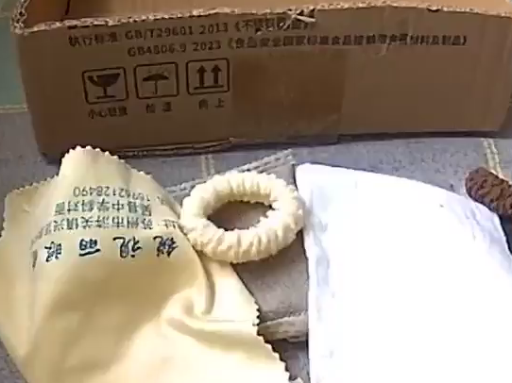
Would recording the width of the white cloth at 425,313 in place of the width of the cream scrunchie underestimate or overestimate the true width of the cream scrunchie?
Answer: Overestimate
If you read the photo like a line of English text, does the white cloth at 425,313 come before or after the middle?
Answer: After
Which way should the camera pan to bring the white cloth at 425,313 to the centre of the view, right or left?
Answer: Right
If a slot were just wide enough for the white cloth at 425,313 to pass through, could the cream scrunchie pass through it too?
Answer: Yes
